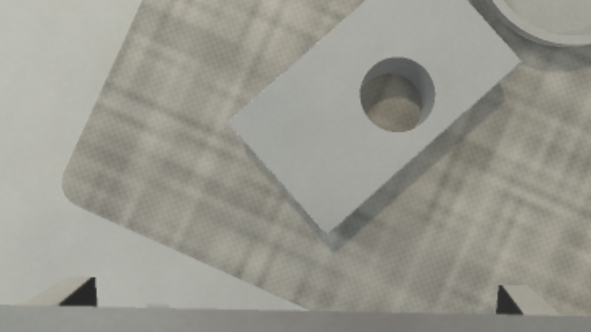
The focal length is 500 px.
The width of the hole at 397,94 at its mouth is 0.9 inches.
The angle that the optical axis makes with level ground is 85°.
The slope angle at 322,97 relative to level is 0°.
